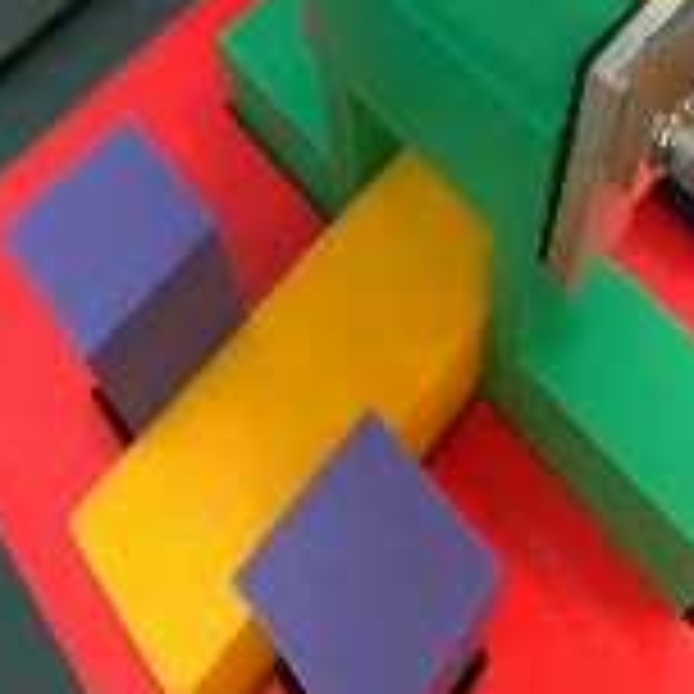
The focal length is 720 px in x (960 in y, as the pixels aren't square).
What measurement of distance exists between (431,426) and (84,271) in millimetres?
76

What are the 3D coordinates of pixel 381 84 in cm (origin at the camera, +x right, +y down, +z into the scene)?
(0.7, -3.9, 13.9)

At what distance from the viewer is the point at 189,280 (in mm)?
138

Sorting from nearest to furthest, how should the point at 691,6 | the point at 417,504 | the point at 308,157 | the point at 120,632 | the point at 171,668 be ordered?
the point at 691,6, the point at 417,504, the point at 171,668, the point at 120,632, the point at 308,157

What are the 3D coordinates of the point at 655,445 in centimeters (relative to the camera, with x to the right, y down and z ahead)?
(6.4, 1.5, 14.5)

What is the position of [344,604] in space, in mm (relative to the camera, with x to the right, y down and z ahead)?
(0, 28, 108)

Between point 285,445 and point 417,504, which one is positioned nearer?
point 417,504

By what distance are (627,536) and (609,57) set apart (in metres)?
0.09

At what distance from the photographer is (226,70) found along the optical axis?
20.9 centimetres

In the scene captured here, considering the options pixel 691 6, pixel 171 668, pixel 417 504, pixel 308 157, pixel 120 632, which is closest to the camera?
pixel 691 6

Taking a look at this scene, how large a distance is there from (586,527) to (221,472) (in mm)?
82

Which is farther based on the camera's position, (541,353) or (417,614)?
(541,353)

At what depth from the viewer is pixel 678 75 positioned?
0.10 meters

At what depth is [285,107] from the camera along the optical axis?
0.627ft

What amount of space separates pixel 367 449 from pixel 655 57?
0.06 metres

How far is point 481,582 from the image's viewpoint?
10.8cm

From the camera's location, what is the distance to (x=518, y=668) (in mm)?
155

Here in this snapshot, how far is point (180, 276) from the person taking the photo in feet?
0.44

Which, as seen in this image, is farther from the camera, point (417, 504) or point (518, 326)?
point (518, 326)

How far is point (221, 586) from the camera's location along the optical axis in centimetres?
14.0

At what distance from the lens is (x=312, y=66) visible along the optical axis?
0.641 ft

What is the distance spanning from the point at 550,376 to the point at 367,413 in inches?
2.12

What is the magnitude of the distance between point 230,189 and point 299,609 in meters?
0.12
